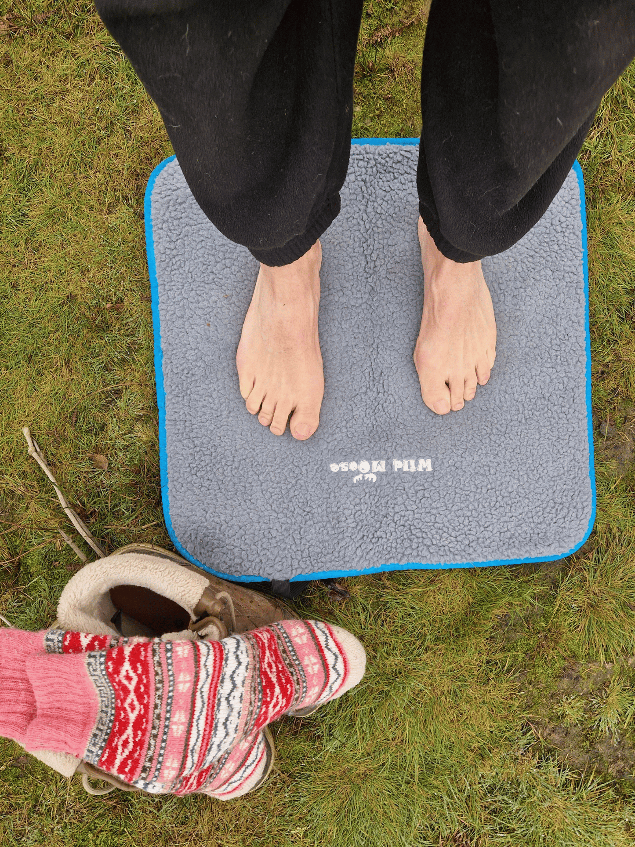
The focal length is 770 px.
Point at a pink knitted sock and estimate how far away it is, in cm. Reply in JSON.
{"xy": [187, 701], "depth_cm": 85.4}
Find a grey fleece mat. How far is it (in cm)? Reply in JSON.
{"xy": [372, 395], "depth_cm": 100.7}
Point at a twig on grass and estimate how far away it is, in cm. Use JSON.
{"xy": [61, 497], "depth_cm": 103.5}
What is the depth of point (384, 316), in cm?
101.0
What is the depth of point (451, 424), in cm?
101.1
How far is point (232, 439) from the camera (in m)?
1.009
